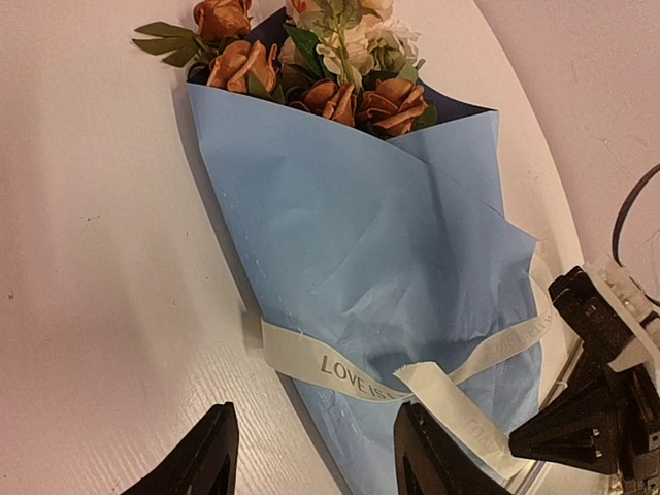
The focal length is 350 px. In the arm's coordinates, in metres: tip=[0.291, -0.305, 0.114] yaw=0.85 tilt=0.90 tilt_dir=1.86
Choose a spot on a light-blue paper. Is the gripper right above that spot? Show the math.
Light-blue paper: pixel (378, 248)
Where the gripper would land: (214, 377)
Offset right in the image ≈ 0.083 m
Offset up in the image ≈ 0.078 m
Image right, in the arm's axes = (cos(yaw), sin(yaw)) = (cos(0.85), sin(0.85)) = (0.660, 0.751)
Image up, in the arm's axes = (-sin(yaw), cos(yaw)) = (-0.751, 0.660)
Move = offset right * image right + offset up * image up = 0.083 * (0.660, 0.751) + 0.078 * (-0.751, 0.660) = (-0.004, 0.114) m
New position = tip + move = (0.291, -0.305) + (-0.004, 0.114) = (0.287, -0.191) m
Distance to move = sqrt((-0.004)^2 + 0.114^2) = 0.114 m
Lined up (within 0.02 m)? 0.114 >= 0.02, so no
